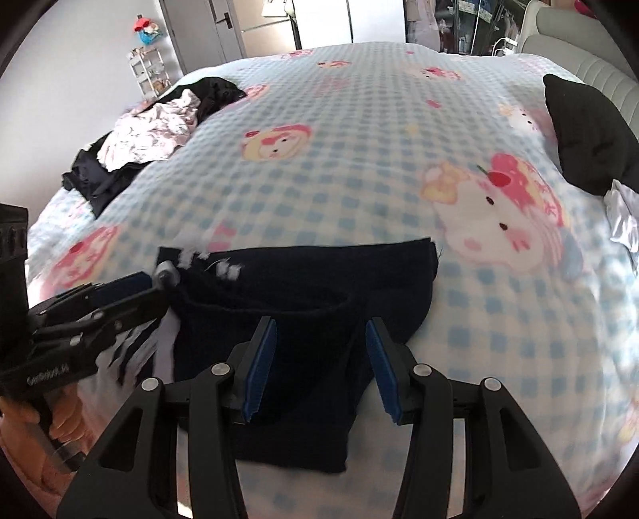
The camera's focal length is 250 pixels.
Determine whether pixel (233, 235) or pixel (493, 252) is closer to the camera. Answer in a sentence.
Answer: Between pixel (233, 235) and pixel (493, 252), the one that comes first in depth is pixel (493, 252).
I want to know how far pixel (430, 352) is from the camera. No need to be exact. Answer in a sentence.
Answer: The distance between the camera and pixel (430, 352) comes out to 13 cm.
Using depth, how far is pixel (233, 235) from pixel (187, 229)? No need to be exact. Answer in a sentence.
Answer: Going straight from pixel (233, 235) to pixel (187, 229) covers 6 cm.
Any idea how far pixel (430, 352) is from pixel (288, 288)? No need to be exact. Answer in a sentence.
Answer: The real-world distance between pixel (430, 352) and pixel (288, 288) is approximately 10 cm.
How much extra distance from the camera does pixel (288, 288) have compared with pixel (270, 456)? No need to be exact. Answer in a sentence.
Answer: Along the depth axis, pixel (288, 288) lies beyond pixel (270, 456) by 6 cm.
